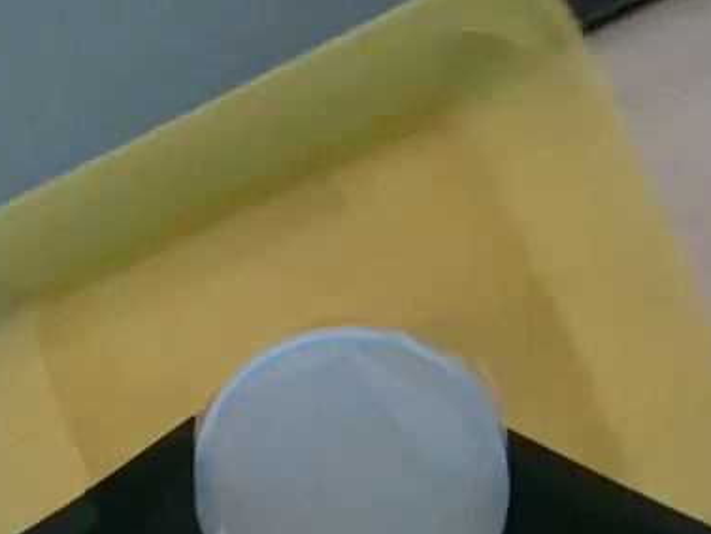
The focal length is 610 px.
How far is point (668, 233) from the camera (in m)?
0.186
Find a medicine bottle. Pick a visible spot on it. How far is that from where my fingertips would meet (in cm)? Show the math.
Where the fingertips would meet: pixel (343, 446), depth: about 11.0 cm
Medicine bottle: pixel (351, 480), depth: about 8.3 cm
Forward = object depth - fingertip depth = 8.3 - 11.0 = -2.7 cm
Right of the fingertips: about -0.1 cm
Down from the fingertips: about 0.0 cm
Straight-line distance = sqrt(forward^2 + right^2 + down^2) = sqrt((-2.7)^2 + (-0.1)^2 + 0.0^2) = 2.7 cm
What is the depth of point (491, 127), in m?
0.191
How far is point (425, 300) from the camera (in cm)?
19.6
